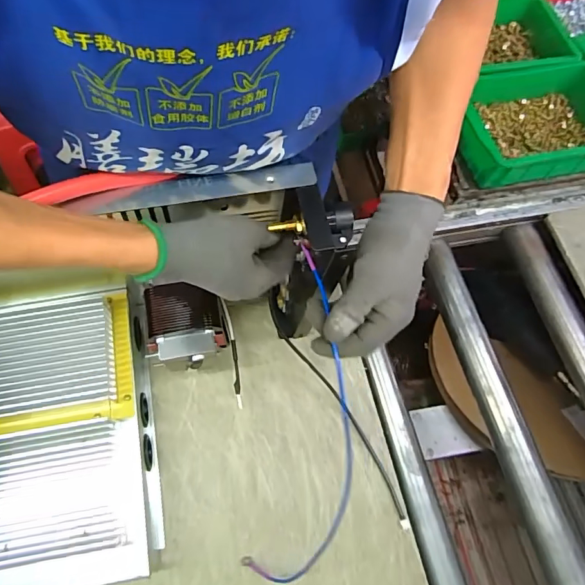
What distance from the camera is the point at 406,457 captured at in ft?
2.039

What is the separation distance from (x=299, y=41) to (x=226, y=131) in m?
0.074

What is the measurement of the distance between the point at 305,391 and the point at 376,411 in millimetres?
98

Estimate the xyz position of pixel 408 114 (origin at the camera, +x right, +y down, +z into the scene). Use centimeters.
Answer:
(9.7, -15.6, 39.3)

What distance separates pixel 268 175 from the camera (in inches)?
14.90

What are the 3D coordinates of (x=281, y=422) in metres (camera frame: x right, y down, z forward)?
(-0.020, 0.167, 0.592)

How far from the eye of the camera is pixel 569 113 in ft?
2.623

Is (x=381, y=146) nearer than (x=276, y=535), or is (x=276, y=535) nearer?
(x=276, y=535)

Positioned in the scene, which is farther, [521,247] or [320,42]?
[521,247]

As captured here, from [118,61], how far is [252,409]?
0.467m

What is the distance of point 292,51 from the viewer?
0.244m

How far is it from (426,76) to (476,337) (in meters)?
0.426

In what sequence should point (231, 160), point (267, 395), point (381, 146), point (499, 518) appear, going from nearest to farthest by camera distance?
1. point (231, 160)
2. point (267, 395)
3. point (499, 518)
4. point (381, 146)

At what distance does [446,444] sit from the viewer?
851 millimetres

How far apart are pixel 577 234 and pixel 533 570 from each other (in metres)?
0.666

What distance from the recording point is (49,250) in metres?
0.290

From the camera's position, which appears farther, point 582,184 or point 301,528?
point 582,184

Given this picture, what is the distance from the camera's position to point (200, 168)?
336mm

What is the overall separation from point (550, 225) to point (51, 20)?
75.8 centimetres

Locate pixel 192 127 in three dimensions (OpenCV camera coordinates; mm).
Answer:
(-66, -108, 274)

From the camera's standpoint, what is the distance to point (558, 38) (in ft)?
2.696

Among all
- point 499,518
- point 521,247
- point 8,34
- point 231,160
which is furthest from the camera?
point 499,518

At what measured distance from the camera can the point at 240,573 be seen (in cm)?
52.4
